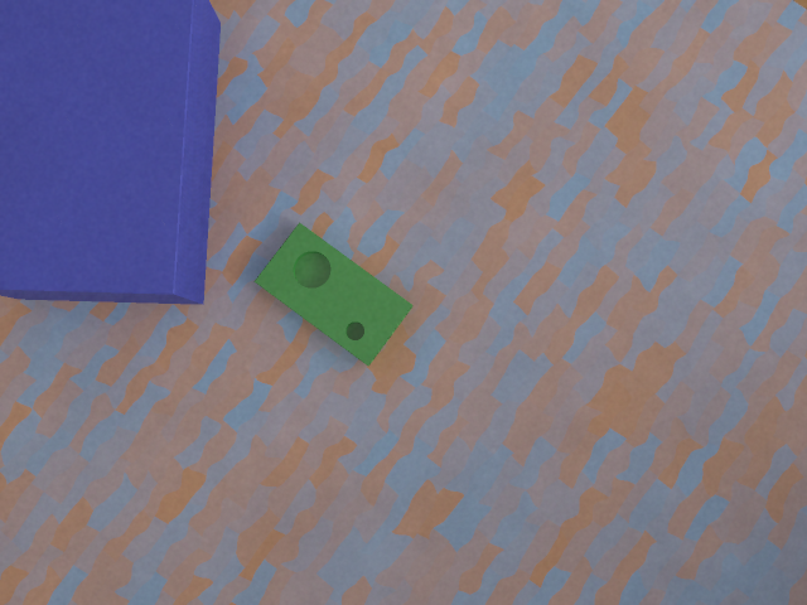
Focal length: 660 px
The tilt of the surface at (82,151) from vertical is 90 deg.
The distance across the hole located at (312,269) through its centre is 0.023 m.
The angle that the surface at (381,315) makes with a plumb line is 90 deg.
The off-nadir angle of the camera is 6 deg.
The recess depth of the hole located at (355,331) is 0.008 m.
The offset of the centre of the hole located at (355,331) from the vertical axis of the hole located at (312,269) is 0.046 m.
